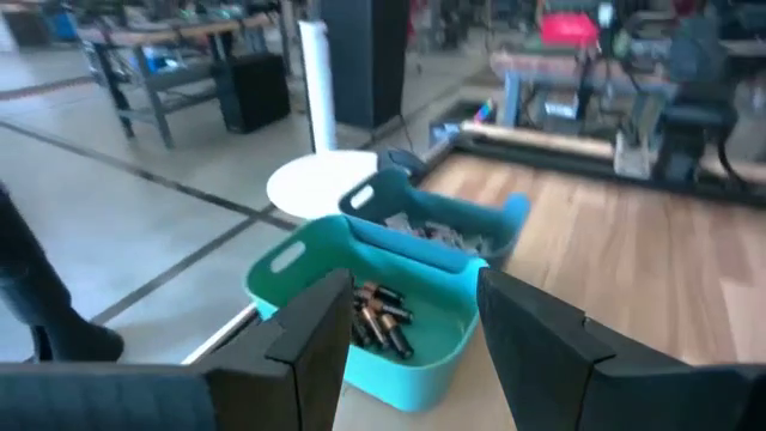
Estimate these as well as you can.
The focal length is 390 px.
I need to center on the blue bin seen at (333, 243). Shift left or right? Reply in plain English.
From what I can see, left.
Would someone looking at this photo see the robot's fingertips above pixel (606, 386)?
Yes.
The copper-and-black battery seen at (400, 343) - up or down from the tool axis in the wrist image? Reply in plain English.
Shift down, then it points at the copper-and-black battery seen at (400, 343).
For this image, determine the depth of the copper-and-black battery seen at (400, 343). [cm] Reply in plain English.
Looks like 36.8 centimeters.
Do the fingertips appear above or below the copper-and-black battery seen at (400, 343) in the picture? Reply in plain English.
In the picture, the fingertips are above the copper-and-black battery seen at (400, 343).
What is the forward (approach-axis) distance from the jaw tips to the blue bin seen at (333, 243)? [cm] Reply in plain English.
30.1 centimeters or so.
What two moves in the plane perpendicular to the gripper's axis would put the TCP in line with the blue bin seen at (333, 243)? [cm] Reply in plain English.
The alignment correction needed for the blue bin seen at (333, 243) in the gripper frame is 7.0 centimeters to the left and 11.8 centimeters down.
